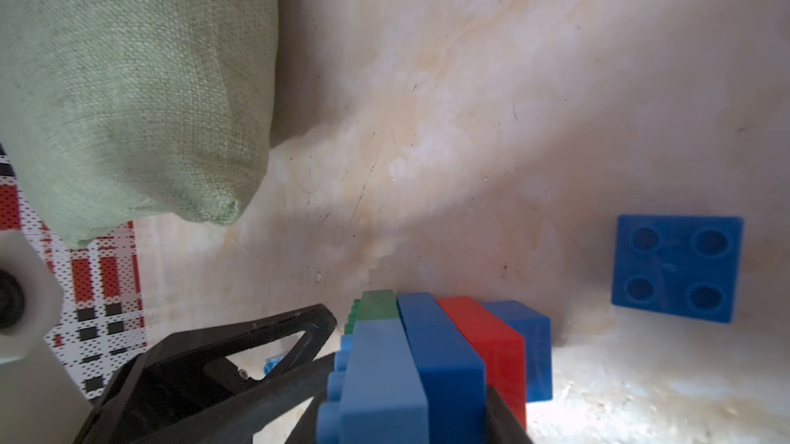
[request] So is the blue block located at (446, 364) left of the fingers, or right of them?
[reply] right
